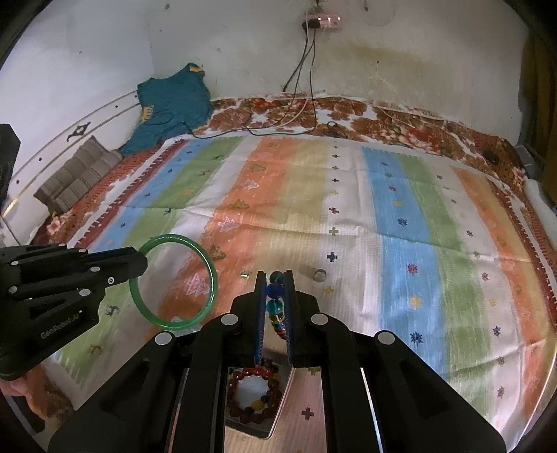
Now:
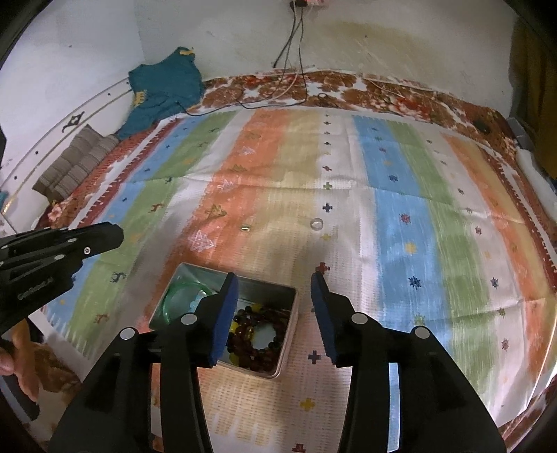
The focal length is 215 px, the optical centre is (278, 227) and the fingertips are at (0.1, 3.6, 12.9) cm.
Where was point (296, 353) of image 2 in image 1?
[289, 411]
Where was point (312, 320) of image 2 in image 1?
[307, 380]
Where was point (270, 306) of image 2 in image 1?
[264, 363]
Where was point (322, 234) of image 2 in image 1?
[325, 287]
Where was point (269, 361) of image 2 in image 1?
[260, 414]
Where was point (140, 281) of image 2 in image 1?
[134, 319]
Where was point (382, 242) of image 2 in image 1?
[386, 297]
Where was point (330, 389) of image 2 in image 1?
[320, 445]
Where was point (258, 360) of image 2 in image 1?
[248, 412]
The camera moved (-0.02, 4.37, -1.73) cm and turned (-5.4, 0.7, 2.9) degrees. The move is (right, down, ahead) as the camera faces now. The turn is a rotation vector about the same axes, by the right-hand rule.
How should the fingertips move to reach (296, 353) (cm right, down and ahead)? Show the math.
Match in image 1: (289, 411)
Lens distortion: too large to triangulate
Estimated depth ≈ 21.0 cm
Right of the camera ≈ 2.0 cm
Down from the camera ≈ 14.1 cm
From the fingertips = (right, down, depth) - fingertips = (2.0, 14.1, 21.0) - (0.1, 3.6, 12.9) = (1.9, 10.5, 8.1) cm
Between the fingers? no
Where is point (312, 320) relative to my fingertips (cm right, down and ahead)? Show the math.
Match in image 1: (307, 380)
Lens distortion: too large to triangulate
Estimated depth ≈ 23.2 cm
Right of the camera ≈ 4.1 cm
Down from the camera ≈ 10.8 cm
From the fingertips = (right, down, depth) - fingertips = (4.1, 10.8, 23.2) - (0.1, 3.6, 12.9) = (4.0, 7.2, 10.3) cm
Between the fingers? no
